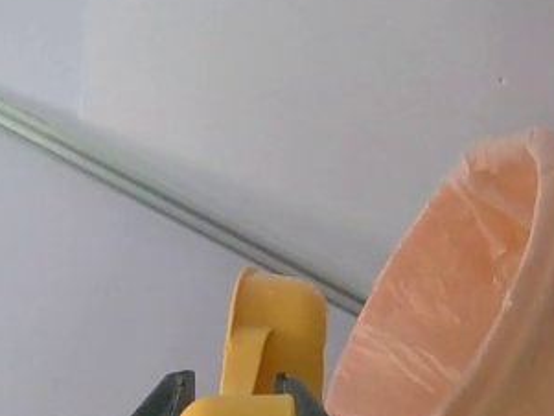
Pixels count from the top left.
(1) The spot at [481, 54] or the spot at [207, 21], farther from camera?
Solution: The spot at [207, 21]
(2) I'm wondering how far the spot at [315, 277] is from the spot at [6, 310].
Solution: 16.3 in
(3) Along the optical axis, what's the offset from the spot at [284, 65] to the spot at [282, 148]?
Solution: 4.5 in
(4) Let me know the depth of the spot at [6, 310].
Solution: 35.4 in
(5) Does the camera see the spot at [438, 59] from a shorter distance than the spot at [315, 277]? Yes or no?
Solution: Yes
